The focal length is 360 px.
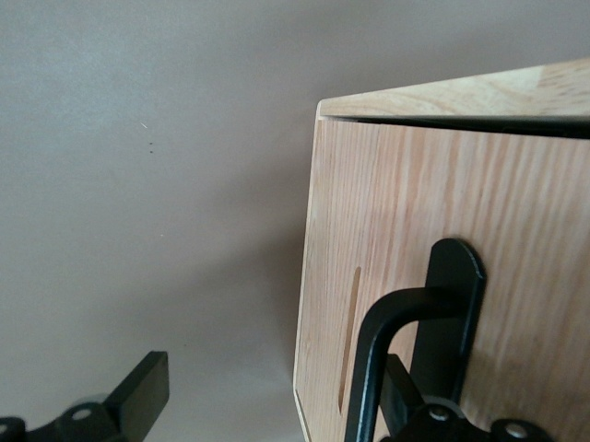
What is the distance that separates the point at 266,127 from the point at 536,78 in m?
0.259

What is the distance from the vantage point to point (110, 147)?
313 mm

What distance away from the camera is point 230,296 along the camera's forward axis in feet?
1.247

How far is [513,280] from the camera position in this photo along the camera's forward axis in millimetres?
105

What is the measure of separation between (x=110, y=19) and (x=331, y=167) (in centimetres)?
21.4

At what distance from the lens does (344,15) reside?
12.71 inches

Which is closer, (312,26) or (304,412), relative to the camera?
(312,26)

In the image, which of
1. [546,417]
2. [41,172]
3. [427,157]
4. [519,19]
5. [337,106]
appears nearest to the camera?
[546,417]

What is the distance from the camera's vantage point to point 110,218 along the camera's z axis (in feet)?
1.085

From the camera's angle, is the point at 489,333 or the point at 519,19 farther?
the point at 519,19

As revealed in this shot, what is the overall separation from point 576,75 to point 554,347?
0.071 m

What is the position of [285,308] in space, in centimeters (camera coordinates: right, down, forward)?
(-1.4, 9.2, 39.9)

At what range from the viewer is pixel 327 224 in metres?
0.297

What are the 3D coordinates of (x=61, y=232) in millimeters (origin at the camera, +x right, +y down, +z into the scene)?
(-216, 6, 325)

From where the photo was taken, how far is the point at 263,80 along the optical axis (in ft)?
1.064

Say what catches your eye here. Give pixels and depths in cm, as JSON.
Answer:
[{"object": "thin black bar handle", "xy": [406, 322], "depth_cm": 12.5}, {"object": "top drawer", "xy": [460, 230], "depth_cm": 12.8}]

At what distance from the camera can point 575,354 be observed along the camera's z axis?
0.087 m

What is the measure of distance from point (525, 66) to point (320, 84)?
0.226 metres
